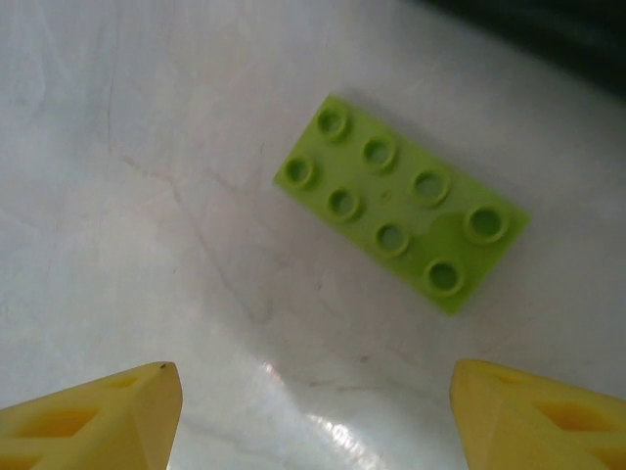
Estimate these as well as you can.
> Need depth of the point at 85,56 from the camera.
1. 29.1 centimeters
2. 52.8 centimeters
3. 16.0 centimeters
3
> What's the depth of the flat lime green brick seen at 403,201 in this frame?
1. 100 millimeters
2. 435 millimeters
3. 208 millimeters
1
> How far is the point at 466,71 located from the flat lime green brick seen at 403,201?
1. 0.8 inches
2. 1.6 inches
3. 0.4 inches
2
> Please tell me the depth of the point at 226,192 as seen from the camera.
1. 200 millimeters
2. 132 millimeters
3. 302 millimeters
2
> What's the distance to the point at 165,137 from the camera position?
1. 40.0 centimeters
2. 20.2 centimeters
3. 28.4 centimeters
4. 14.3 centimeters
4
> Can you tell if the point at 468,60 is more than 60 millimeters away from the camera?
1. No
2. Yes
2
